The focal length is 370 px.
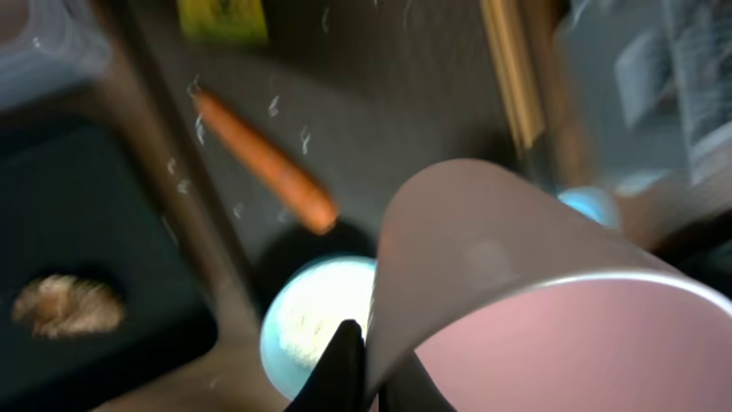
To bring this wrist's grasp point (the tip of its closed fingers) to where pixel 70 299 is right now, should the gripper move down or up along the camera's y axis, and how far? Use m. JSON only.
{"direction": "down", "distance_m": 0.030}

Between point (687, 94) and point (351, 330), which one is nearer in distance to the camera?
point (351, 330)

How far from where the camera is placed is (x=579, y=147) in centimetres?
35.5

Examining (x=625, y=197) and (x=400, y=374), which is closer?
(x=400, y=374)

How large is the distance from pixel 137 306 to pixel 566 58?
41.3 centimetres

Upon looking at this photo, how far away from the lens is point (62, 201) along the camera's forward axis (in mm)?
260

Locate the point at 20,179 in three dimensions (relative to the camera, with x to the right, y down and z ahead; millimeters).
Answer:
(-238, -19, 251)

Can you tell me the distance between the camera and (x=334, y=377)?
0.209ft

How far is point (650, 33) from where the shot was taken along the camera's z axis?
260 millimetres

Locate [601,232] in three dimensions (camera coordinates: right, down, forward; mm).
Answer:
(48, 5, 77)

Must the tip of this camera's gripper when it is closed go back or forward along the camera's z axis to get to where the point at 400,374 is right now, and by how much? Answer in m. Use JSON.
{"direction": "back", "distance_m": 0.031}

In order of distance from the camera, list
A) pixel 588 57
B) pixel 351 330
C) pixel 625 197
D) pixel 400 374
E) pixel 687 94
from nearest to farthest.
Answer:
1. pixel 400 374
2. pixel 351 330
3. pixel 687 94
4. pixel 588 57
5. pixel 625 197

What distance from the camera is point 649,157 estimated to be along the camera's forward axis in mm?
297

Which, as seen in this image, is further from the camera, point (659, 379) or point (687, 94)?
point (687, 94)

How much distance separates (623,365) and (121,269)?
311 mm

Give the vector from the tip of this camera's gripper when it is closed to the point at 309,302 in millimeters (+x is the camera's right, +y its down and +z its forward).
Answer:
(-48, 46, 214)

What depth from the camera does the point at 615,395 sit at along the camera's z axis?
10.3 centimetres

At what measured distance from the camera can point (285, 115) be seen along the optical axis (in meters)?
0.286

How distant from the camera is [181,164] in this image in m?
0.274

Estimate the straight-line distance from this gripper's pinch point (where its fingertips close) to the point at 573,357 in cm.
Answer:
6.9

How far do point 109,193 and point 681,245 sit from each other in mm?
569

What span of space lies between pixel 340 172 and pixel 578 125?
22.9 cm

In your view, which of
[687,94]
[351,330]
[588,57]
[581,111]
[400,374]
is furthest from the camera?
[581,111]

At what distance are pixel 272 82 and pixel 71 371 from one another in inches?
10.61

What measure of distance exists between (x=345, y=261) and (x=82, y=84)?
0.227 meters

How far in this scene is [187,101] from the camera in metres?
0.268

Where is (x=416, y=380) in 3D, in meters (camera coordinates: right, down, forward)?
(0.008, 0.029, 0.063)
